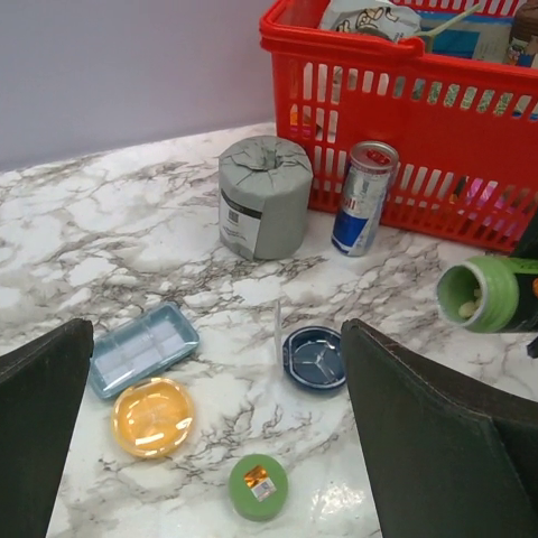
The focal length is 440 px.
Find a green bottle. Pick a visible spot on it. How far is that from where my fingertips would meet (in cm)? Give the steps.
Where the fingertips would meet: pixel (216, 329), depth ≈ 14.9 cm
Green bottle: pixel (490, 294), depth ≈ 25.7 cm
Ahead = object depth − fingertip depth = 25.7 − 14.9 = 10.8 cm
Right of the fingertips ≈ 15.7 cm
Down from the fingertips ≈ -0.7 cm
Straight-line distance = √(ahead² + right² + down²) = √(10.8² + 15.7² + (-0.7)²) = 19.1 cm
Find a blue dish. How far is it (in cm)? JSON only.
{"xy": [311, 350], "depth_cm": 45.5}
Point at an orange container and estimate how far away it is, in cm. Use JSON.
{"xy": [474, 128], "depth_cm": 43.6}
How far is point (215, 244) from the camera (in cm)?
56.7
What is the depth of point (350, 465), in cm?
38.8
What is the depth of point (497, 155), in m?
0.45
